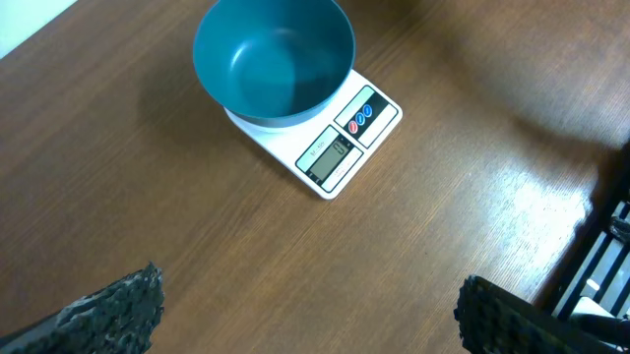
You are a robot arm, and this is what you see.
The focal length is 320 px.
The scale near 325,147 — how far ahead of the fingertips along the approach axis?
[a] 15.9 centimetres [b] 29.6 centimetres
b

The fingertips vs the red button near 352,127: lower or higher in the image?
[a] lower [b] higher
a

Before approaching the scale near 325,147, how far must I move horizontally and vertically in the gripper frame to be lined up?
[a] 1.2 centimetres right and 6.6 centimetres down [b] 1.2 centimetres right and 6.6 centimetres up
a

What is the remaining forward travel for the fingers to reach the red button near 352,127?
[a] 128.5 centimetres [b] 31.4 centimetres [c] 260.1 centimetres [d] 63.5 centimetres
b

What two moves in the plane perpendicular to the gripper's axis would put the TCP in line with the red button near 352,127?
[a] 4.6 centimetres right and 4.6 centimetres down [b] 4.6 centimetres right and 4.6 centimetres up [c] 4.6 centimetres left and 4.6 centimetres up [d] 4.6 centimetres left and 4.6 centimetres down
a

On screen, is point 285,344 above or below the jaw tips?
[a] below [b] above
a

